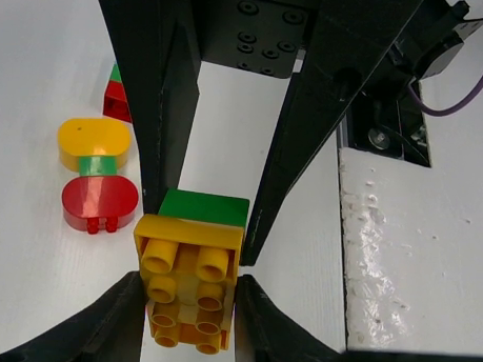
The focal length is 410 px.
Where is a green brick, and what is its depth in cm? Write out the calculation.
Location: (203, 207)
Opposite edges: (163, 201), (246, 214)
Apparent size = √((246 - 163)² + (214 - 201)²) = 84 px
Real size ≈ 3.0 cm
Distance = focal length · real size / apparent size = 410 · 3.0 / 84 = 14.6 cm
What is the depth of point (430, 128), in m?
0.523
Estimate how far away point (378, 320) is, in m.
0.410
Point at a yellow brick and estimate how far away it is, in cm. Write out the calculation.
Location: (187, 278)
Opposite edges: (143, 279), (234, 291)
Apparent size = √((234 - 143)² + (291 - 279)²) = 92 px
Real size ≈ 2.9 cm
Distance = focal length · real size / apparent size = 410 · 2.9 / 92 = 12.9 cm
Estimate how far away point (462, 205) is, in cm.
49.3
